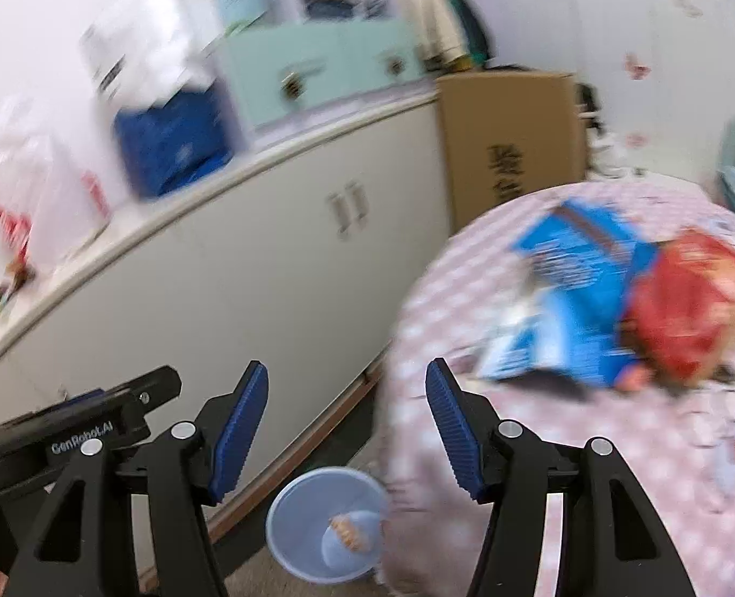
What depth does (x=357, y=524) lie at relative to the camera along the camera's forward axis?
26.77 inches

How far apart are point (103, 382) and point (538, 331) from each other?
0.617 meters

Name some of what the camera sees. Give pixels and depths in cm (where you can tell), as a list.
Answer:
- counter [129,223]
- red snack bag [688,316]
- pink checked tablecloth [672,474]
- blue snack bag [567,304]: 16.9 cm

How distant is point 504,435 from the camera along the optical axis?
0.246 ft

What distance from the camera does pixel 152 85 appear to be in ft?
1.426

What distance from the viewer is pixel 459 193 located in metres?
1.097

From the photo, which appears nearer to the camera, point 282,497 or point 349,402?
point 282,497

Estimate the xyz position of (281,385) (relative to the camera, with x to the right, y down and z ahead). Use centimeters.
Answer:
(-20.7, 21.5, 77.1)

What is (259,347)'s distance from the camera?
0.687 metres

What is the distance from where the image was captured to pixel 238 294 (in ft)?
2.001

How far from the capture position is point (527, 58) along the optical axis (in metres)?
1.093

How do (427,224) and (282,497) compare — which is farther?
(427,224)

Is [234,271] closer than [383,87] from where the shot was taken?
Yes

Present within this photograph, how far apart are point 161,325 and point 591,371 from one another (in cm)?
59.4

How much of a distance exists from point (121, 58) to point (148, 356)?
0.623m

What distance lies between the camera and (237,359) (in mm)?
648

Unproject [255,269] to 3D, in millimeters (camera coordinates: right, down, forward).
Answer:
(-221, -57, 627)

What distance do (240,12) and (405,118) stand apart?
0.616 meters
